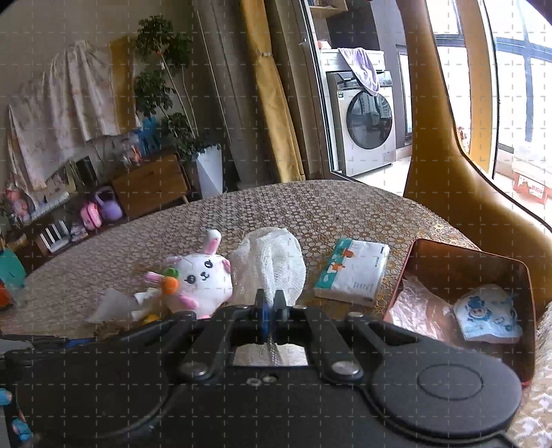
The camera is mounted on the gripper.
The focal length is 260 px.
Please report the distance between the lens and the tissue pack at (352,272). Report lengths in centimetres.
34
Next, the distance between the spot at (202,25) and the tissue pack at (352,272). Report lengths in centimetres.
185
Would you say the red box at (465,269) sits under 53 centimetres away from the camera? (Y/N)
Y
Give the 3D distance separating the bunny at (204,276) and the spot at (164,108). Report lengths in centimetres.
174
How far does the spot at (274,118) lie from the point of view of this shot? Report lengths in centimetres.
152
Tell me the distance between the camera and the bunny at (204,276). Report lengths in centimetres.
32
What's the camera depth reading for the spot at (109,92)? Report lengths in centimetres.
139
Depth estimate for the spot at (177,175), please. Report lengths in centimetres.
168
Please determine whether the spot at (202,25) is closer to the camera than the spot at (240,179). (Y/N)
Y
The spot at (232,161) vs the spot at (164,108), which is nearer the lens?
spot at (164,108)
